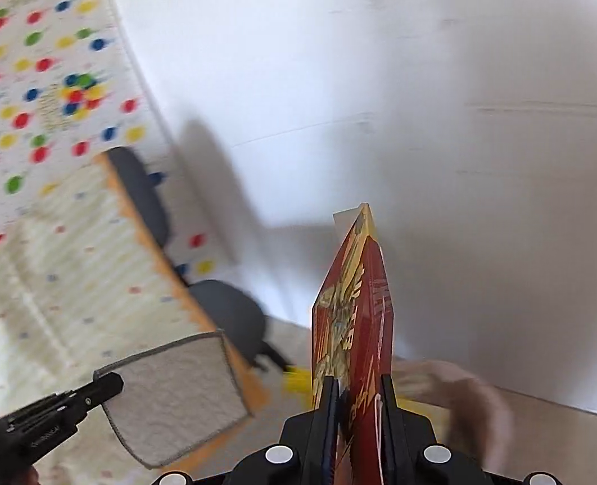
Between pixel <266, 395> and pixel <272, 271>, the one lying at greater depth is pixel <272, 271>.
Seen from the camera, pixel <458, 475> lies at a depth of 2.1 in.
Between pixel <551, 124> and pixel <531, 422>, the lens is nearest to pixel <551, 124>.
Measured in 3D, the distance from pixel <272, 271> to pixel <228, 40> is 25.8 in.
From the lens, pixel <514, 30> is about 11.5 in away.
A string stretched from pixel <458, 475> to pixel <514, 30> would measure 17.4 in.
Pixel <228, 40> has a depth from the camera of 23.8 in.
The segment joining pixel <531, 422> and pixel <266, 395> has a length of 22.7 in.
